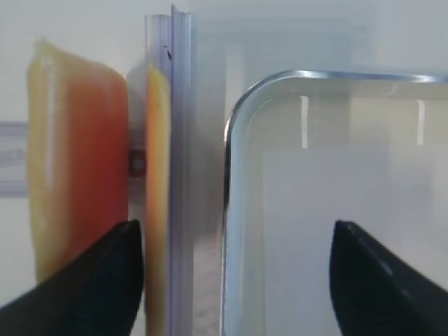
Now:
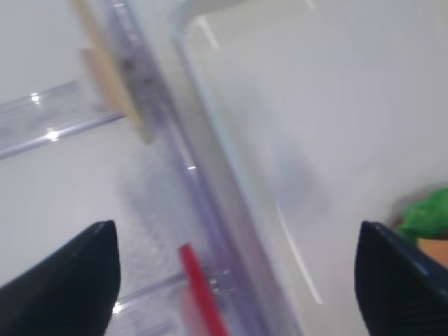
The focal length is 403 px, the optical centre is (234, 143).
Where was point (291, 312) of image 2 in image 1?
out of view
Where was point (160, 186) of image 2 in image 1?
hidden
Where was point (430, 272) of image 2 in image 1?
on the gripper
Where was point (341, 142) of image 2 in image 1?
hidden
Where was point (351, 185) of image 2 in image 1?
out of view
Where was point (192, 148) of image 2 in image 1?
[173, 267]
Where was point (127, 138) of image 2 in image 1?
hidden
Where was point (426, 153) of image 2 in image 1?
out of view
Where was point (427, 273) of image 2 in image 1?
on the gripper
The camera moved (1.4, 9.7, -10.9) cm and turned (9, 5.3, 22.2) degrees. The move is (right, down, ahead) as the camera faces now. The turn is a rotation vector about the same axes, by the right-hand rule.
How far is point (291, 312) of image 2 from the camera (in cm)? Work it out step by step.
In image 1: out of view, so can't triangulate
Depth ≈ 30.1 cm
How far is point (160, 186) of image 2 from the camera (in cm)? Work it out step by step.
In image 1: hidden, so can't triangulate
Depth ≈ 28.9 cm
